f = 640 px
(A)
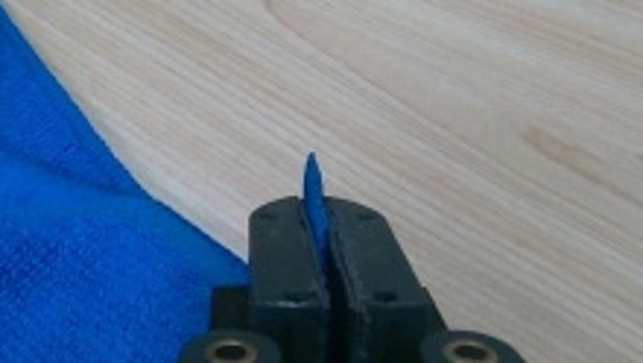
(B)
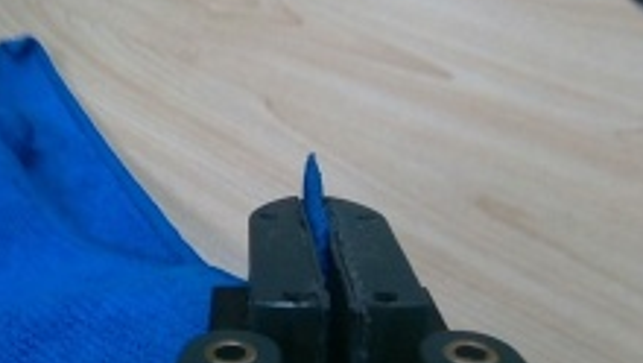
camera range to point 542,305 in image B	197 millimetres.
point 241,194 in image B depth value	224 millimetres.
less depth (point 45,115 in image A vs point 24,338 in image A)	Point 24,338 in image A.
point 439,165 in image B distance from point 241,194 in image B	72 millimetres.
